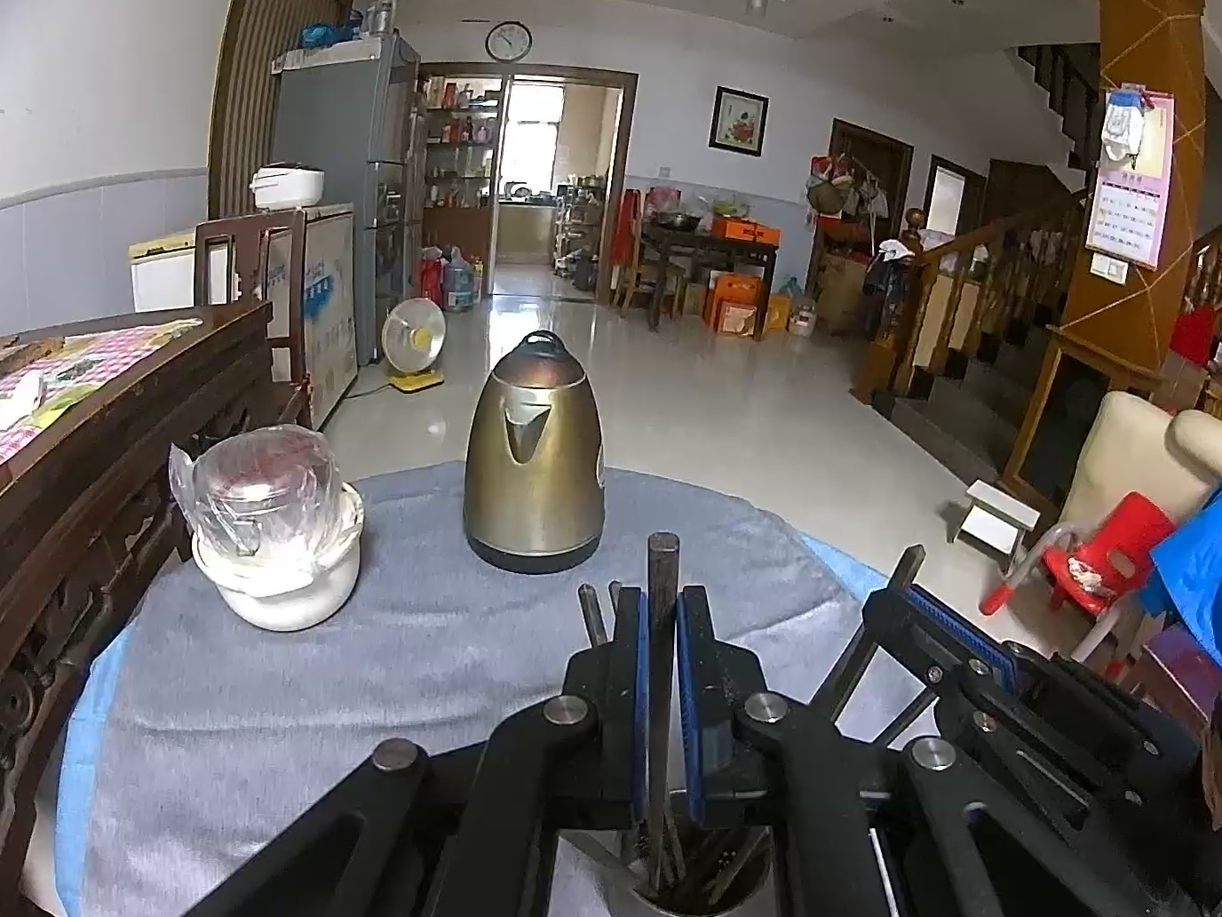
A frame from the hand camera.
Can you tell me which is farther away, the kettle or the white bowl at pixel x=300, y=608? kettle
check: width of the kettle < 10 centimetres? Answer yes or no. no
From this vantage point, how far off is the grey cloth? Measure in centimeters. 30.9
How long is it, the kettle? Measure in centimeters. 24.4
